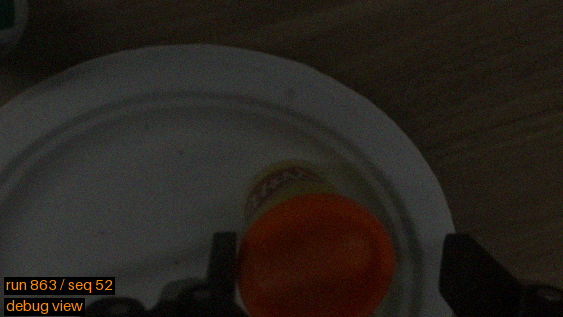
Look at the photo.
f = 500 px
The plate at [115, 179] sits 7.7 in from the camera.
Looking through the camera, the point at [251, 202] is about 7.5 in away.
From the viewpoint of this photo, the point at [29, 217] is 7.5 in away.
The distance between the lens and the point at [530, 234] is 9.3 in.
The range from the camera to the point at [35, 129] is 6.6 in.
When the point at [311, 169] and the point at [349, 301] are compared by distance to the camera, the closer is the point at [349, 301].
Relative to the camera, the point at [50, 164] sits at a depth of 7.2 in.
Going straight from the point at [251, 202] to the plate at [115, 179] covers 2.2 in.
